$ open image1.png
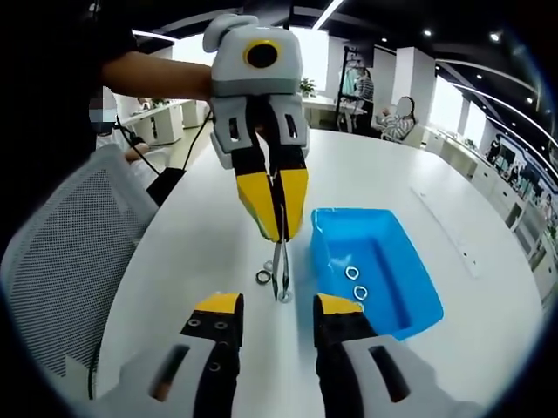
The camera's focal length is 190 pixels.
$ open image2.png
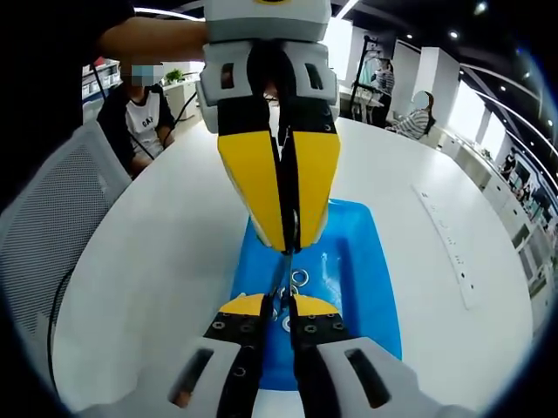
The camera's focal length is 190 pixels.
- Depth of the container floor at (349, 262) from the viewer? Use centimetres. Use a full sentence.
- The container floor at (349, 262) sits 18.8 cm from the camera.
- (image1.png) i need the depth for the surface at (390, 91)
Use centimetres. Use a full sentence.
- The surface at (390, 91) appears at a camera distance of 290.9 cm.
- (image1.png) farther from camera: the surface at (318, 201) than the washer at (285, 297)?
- Yes
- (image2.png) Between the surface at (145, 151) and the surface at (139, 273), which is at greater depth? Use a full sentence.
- As for the surface at (145, 151) and the surface at (139, 273), the farther away is the surface at (145, 151).
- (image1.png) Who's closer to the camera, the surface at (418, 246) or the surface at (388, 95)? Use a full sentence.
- The nearer to the camera, of the surface at (418, 246) and the surface at (388, 95), is the surface at (418, 246).
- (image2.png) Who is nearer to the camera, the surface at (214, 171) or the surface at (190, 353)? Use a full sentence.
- Looking at the surface at (214, 171) and the surface at (190, 353), what sits nearer the lens is the surface at (190, 353).
